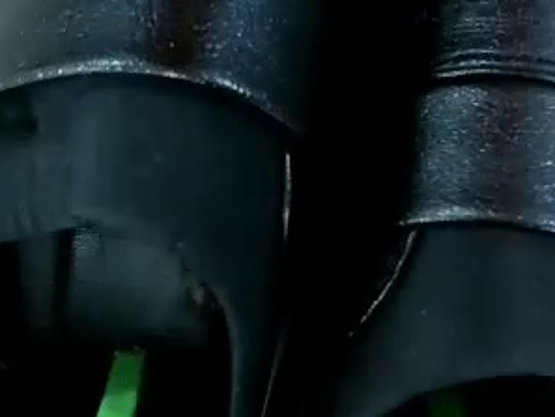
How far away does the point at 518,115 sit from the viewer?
0.309ft

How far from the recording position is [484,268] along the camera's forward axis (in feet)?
0.290

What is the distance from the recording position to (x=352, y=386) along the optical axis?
0.305 feet

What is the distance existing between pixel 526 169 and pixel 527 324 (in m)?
0.022

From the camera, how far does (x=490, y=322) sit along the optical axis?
3.42 inches

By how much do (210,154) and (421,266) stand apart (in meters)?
0.032

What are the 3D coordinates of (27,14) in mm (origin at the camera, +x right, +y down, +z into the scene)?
(-36, -28, 90)

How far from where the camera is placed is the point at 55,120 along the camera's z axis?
0.275ft

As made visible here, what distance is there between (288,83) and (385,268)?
0.029m

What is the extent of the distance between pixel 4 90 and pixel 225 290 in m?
0.041

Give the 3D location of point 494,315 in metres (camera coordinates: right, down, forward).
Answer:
(0.029, 0.014, 0.087)

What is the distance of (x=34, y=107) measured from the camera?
8.5cm

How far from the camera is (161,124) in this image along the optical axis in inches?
3.31

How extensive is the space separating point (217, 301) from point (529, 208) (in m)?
0.044

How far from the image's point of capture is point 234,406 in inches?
3.71

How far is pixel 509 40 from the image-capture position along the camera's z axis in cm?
10.0

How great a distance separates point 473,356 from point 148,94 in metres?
0.055

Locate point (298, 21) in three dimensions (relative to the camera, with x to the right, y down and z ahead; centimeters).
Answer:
(0.3, -2.8, 9.7)
